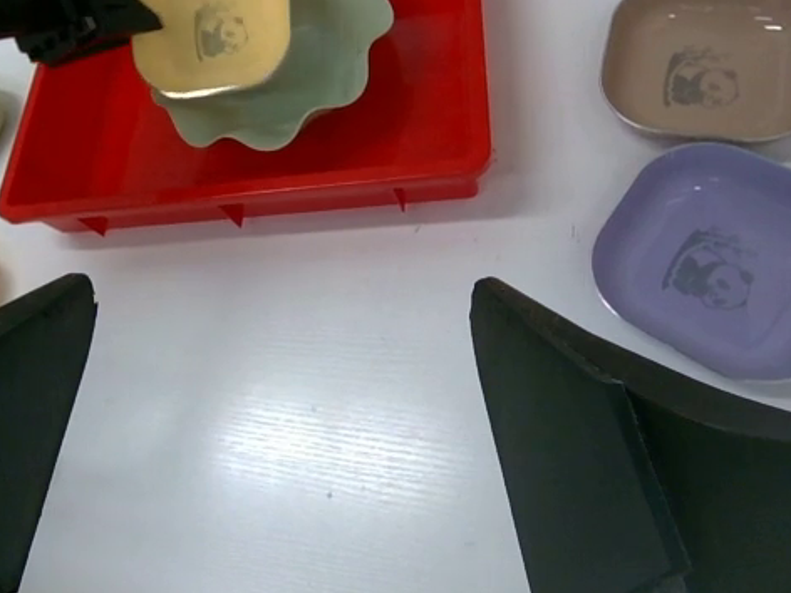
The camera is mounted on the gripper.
Q1. Which way should the end effector shift to line up with the lavender plate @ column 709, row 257, left or right?
A1. right

Q2. What distance separates the lavender plate from the camera? In cm, please. Digits only.
A2. 44.2

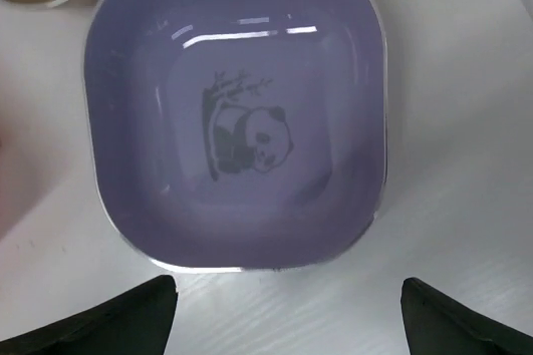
Q3. Which way should the end effector shift to line up with the lavender plate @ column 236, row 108, left or right?
A3. left

Q4. What distance separates the lavender plate from the camera? In cm, please. Digits only.
A4. 21.1

